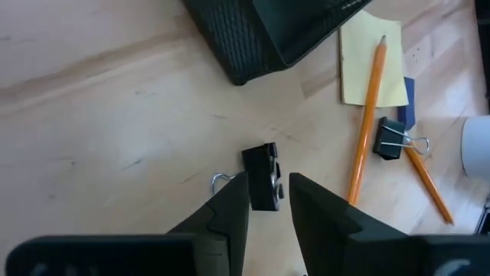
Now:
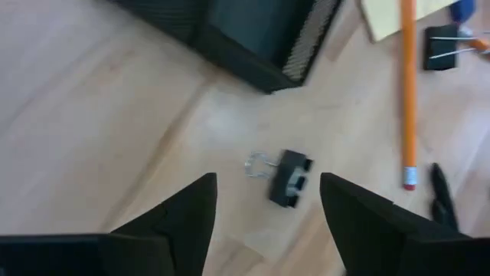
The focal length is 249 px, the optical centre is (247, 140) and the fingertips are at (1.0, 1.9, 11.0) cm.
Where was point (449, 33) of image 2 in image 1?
[397, 128]
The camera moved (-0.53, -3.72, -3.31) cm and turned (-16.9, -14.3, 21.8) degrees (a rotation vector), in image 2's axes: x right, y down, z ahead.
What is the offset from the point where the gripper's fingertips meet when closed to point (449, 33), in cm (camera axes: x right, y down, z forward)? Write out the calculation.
Same point in image 1: (397, 128)
Lens distortion: small
With the camera's turn undone = (397, 128) rotated by (16.9, 14.3, -21.8) degrees = (484, -51)
Shift in y = -51 - 33 = -84 px
Pixels from centre = -51 - 140 = -191 px
Depth = (focal length * move down - pixels from centre * move ahead) / shift = (249 * (-3.72) - (-191) * (-3.31)) / (-84) = (-926.28 - 632.21) / (-84) = -1558.49 / (-84) = 18.6 cm
Right of the camera: about 15.3 cm
Down from the camera: about -8.1 cm
From the fingertips = (right, down, depth) - fingertips = (15.3, -8.1, 18.6) - (1.0, 1.9, 11.0) = (14.3, -10.0, 7.6) cm
Between the fingers? no
